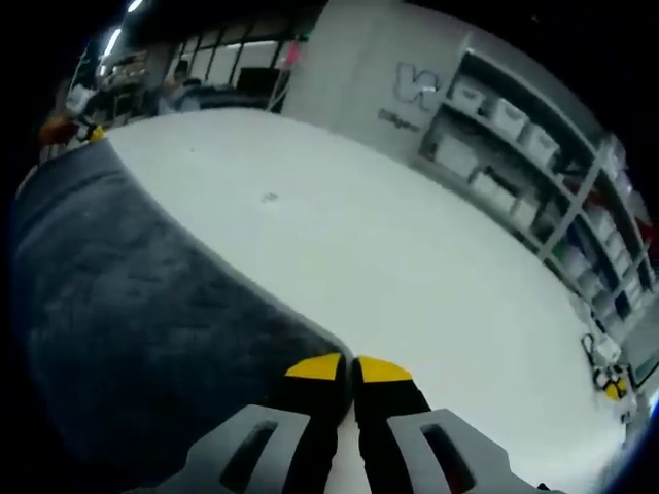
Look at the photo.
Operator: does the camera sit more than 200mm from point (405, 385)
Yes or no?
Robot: No
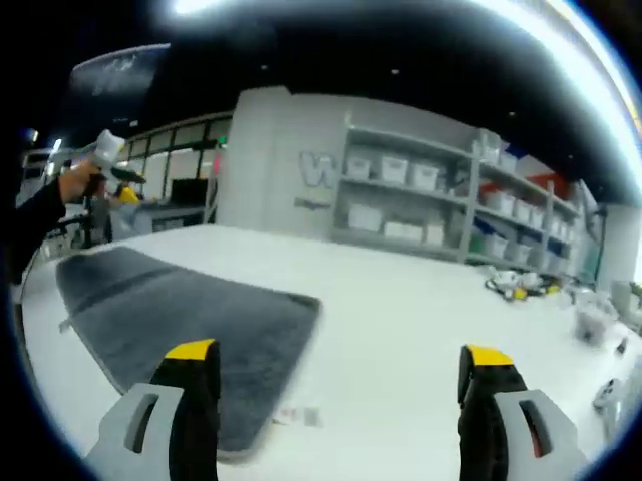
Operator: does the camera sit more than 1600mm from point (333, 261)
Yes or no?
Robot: No
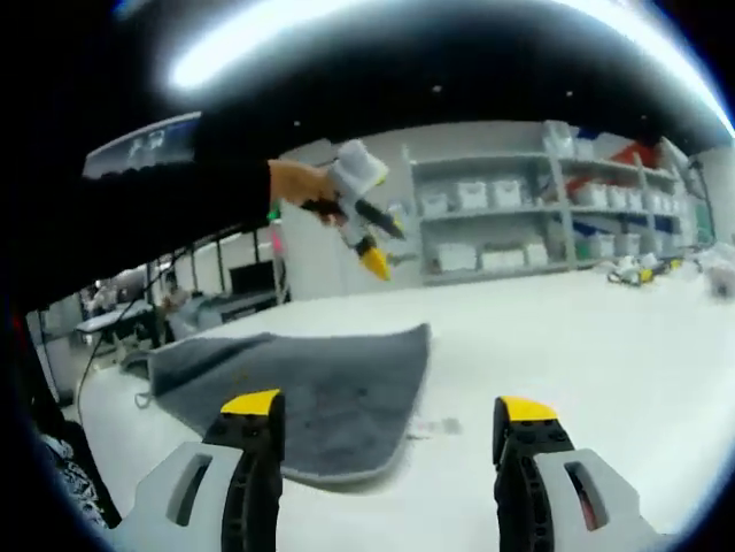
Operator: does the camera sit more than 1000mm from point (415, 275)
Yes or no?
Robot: Yes
